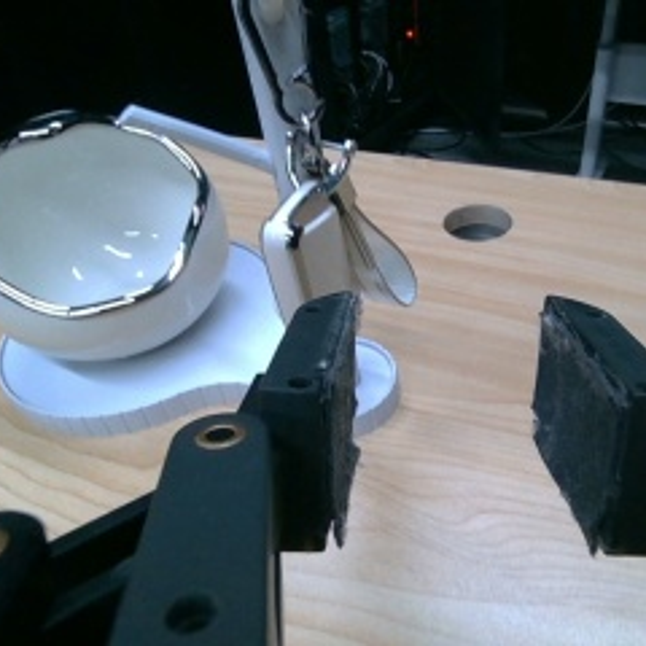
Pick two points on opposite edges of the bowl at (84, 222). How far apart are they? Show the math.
Physical size ≈ 12.7 cm
Opposite edges: (4, 144), (177, 332)
Apparent size = √((177 - 4)² + (332 - 144)²) = 255 px
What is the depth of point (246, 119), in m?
1.735
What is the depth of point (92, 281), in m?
0.348
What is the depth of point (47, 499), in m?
0.277
